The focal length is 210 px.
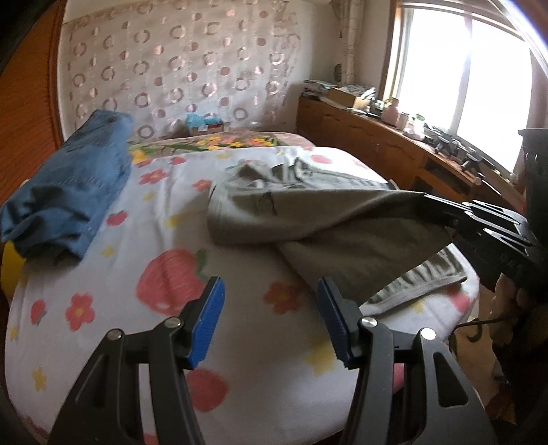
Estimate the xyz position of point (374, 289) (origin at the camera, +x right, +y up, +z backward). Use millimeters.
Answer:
(82, -50, -150)

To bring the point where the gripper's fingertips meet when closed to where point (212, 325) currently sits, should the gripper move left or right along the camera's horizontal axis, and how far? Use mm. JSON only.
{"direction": "left", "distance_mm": 29}

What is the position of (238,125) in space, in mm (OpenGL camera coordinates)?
(-333, 1017, -1891)

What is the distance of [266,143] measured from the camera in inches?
49.16

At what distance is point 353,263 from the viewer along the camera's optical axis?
162 mm

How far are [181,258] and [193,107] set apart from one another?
1.937 meters

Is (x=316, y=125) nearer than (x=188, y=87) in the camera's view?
No

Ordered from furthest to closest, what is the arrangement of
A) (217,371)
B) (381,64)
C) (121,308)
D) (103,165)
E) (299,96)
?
(299,96)
(381,64)
(103,165)
(121,308)
(217,371)

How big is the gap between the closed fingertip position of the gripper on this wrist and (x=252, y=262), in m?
0.080

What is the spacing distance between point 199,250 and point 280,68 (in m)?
2.122

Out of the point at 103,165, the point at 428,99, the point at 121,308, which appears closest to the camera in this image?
the point at 121,308

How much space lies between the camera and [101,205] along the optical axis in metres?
0.203

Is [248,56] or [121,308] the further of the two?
[248,56]

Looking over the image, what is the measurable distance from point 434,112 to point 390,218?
1.850 metres

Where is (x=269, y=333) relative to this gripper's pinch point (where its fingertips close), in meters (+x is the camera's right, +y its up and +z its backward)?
(-0.003, -0.049, -0.023)

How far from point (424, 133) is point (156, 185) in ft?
5.510

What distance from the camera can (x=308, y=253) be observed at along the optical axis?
17.7 cm

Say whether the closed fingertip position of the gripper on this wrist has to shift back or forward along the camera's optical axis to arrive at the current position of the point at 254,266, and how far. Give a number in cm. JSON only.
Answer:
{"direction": "forward", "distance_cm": 7.3}

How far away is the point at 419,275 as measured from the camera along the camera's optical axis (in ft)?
0.668

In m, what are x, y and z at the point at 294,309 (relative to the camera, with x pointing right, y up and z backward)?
(0.019, -0.071, -0.172)

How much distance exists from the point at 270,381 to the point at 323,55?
256.8cm

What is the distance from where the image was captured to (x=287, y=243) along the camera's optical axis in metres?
0.193

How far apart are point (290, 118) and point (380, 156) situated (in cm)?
115.5

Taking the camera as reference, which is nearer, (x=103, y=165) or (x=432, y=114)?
(x=103, y=165)

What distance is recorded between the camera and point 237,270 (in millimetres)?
198

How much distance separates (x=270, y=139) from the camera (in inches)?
51.58

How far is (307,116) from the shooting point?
1929mm
